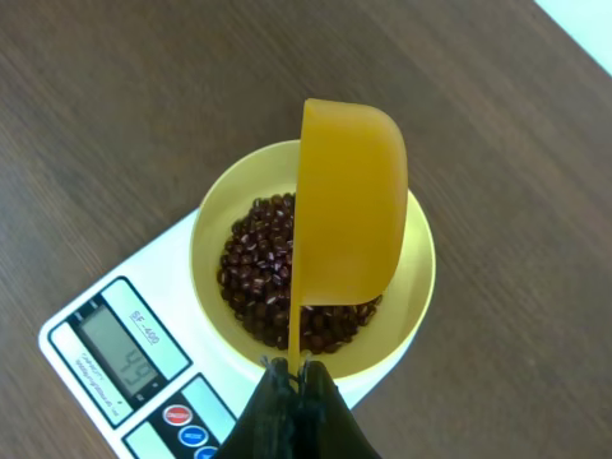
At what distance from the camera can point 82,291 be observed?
0.259 metres

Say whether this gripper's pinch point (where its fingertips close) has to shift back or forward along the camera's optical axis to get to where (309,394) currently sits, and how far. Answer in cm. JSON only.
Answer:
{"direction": "back", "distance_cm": 1.9}

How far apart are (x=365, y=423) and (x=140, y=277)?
167 mm

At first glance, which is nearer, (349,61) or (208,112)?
(208,112)

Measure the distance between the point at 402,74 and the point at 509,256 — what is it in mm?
169

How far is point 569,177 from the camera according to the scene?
1.113 ft

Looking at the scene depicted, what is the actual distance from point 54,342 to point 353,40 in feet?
1.017

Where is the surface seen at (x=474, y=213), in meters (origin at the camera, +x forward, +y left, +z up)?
(0.317, -0.129, 0.012)

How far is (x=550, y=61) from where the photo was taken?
37.1 centimetres

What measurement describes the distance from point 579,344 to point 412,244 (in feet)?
0.602

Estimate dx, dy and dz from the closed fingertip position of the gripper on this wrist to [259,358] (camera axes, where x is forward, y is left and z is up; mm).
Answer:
(98, 21, -26)

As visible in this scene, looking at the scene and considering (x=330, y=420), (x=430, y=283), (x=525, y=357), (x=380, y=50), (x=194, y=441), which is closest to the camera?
(x=330, y=420)

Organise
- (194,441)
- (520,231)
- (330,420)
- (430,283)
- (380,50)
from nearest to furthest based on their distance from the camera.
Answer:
1. (330,420)
2. (430,283)
3. (194,441)
4. (520,231)
5. (380,50)

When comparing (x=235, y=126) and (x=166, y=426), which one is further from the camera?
(x=235, y=126)

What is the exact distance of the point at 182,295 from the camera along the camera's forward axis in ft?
0.802

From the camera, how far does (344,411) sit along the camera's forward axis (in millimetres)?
69

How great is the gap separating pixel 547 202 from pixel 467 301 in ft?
0.368

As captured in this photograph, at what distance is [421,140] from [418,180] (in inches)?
1.36

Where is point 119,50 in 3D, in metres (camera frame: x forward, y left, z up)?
(0.310, 0.142, 0.136)

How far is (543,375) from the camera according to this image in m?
0.290

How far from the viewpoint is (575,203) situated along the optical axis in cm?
33.4

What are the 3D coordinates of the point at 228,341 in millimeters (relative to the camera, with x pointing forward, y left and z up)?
(186, 35, -50)

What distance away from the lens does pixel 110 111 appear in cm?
29.5

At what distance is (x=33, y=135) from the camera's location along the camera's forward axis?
0.282 m

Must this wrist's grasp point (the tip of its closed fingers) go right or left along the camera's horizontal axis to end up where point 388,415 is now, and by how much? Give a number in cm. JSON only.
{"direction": "right", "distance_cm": 5.4}

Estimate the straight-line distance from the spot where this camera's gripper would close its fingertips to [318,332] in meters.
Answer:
0.133

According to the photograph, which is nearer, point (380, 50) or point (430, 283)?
point (430, 283)
